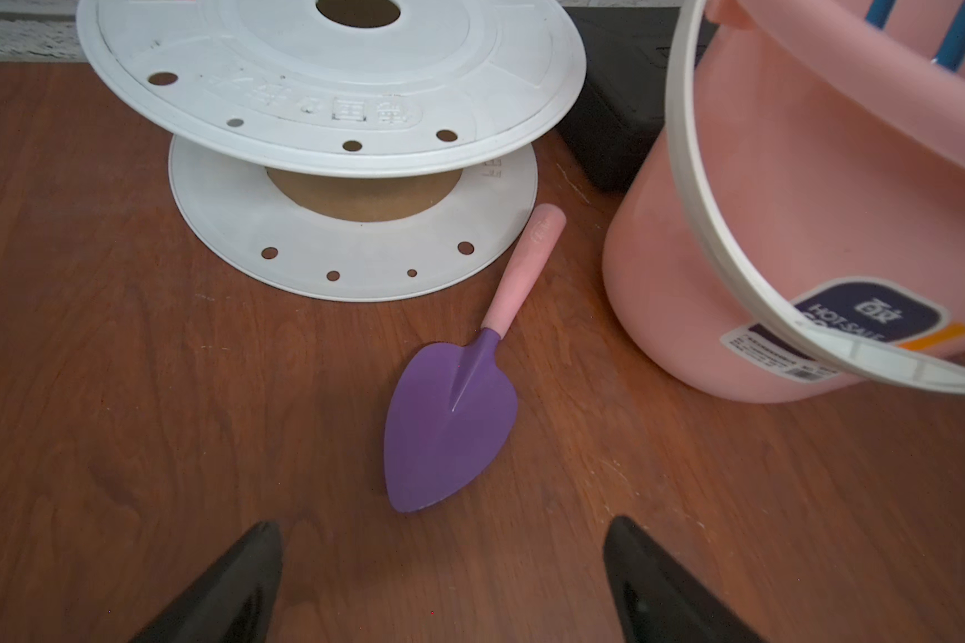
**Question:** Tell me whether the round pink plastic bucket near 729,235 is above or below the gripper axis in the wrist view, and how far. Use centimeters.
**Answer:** 4.9 up

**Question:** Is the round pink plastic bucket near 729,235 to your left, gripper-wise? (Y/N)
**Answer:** N

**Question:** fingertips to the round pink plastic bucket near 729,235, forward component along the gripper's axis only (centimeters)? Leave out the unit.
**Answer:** 8.5

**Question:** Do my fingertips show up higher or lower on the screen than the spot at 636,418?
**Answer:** lower

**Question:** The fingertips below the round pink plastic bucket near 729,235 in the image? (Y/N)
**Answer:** Y

